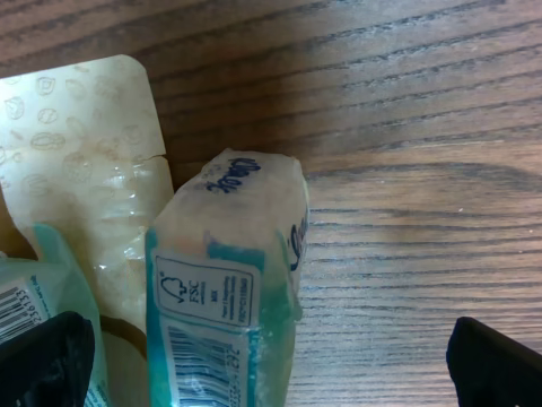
1. The spot at (325, 77) closer than 4 cm to the lens?
Nope.
2. The spot at (473, 85) closer than 6 cm to the lens?
Nope.
3. The spot at (104, 383) closer than 22 cm to the lens?
Yep.
4. The spot at (328, 218) closer than 7.4 cm to the lens?
Nope.
5. The spot at (420, 197) closer than 6 cm to the lens?
Nope.
6. The spot at (360, 182) closer than 17 cm to the lens?
Yep.
